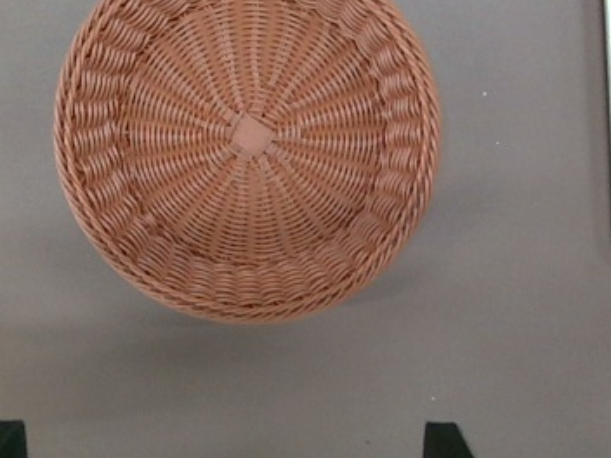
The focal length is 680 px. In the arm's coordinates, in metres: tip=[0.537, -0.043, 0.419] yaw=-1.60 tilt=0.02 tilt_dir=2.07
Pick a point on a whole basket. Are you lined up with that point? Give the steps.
Whole basket: at (247, 96)
Going straight down, the gripper lands at: (273, 194)
Error right in the picture ~ -0.019 m
Error up in the picture ~ 0.080 m
Picture right, in the arm's axes = (cos(yaw), sin(yaw)) = (cos(-1.60), sin(-1.60)) = (-0.029, -1.000)
Picture up, in the arm's axes = (-sin(yaw), cos(yaw)) = (1.000, -0.029)
Move = error right * picture right + error up * picture up = -0.019 * (-0.029, -1.000) + 0.080 * (1.000, -0.029) = (0.081, 0.017) m
New position = tip + move = (0.537, -0.043) + (0.081, 0.017) = (0.618, -0.026) m
Distance to move = sqrt(0.081**2 + 0.017**2) = 0.083 m
Lined up (within 0.02 m)? 0.083 >= 0.02, so no
